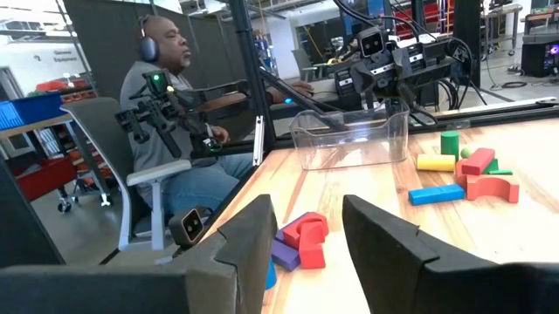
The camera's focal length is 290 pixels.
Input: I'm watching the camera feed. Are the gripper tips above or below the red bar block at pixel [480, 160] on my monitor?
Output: The gripper tips appear below the red bar block at pixel [480, 160] in the image.
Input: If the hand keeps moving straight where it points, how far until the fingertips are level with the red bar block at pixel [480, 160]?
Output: 31.7 cm or so.
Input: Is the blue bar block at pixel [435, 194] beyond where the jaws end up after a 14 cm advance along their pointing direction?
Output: Yes
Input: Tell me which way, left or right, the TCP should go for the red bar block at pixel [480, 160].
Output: For the red bar block at pixel [480, 160], it's right.
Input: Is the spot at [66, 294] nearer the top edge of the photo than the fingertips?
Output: No.
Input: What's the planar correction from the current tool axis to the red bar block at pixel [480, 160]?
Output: The alignment correction needed for the red bar block at pixel [480, 160] in the gripper frame is 29.5 cm right and 10.0 cm down.
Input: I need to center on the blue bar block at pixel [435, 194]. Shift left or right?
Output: I'm going with right.
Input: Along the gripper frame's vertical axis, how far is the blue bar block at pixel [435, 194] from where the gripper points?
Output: The up/down move of the end effector in its own frame that lines it up with the blue bar block at pixel [435, 194] is 14.7 cm down.
